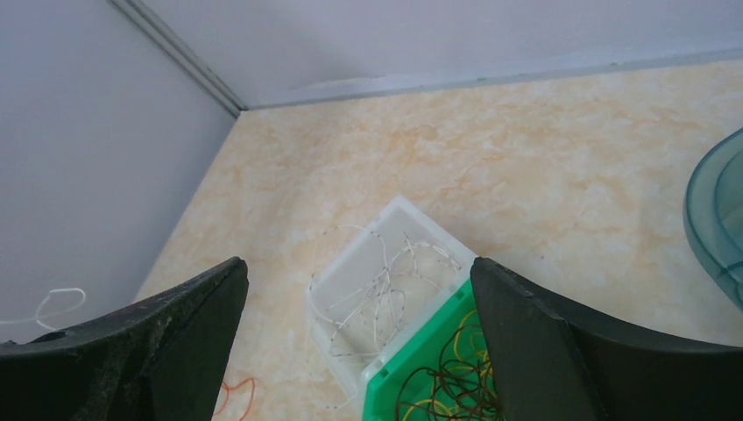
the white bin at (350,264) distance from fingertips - 25 centimeters
